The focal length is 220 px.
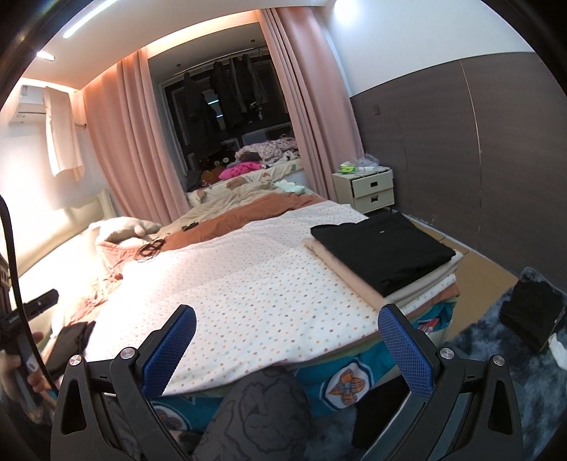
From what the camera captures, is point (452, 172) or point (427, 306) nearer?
point (427, 306)

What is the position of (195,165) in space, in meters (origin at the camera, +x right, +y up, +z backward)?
(-1.192, 1.019, -2.517)

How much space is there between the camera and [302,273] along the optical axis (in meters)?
0.618

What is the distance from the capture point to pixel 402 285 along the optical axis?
414mm

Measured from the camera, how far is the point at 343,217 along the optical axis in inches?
35.95

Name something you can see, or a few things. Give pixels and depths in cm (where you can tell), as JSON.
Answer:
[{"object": "folded black garment", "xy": [383, 248], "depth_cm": 49.9}, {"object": "grey rug", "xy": [536, 384]}, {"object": "two-drawer nightstand", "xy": [369, 188], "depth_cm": 164.2}]

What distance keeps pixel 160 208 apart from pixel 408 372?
2.202m

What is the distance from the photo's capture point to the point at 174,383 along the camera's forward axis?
14.57 inches

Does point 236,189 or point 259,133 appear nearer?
point 236,189

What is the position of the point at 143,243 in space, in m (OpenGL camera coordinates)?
(-1.039, 0.006, -1.331)

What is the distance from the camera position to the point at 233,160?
2415mm

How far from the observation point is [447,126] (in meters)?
0.912

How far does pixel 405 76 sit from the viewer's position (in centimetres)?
100.9

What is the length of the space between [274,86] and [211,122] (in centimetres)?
107.8

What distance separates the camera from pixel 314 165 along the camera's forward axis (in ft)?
6.169

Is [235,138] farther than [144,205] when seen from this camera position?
Yes

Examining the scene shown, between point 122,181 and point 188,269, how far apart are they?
1564 mm

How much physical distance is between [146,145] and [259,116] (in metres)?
1.548
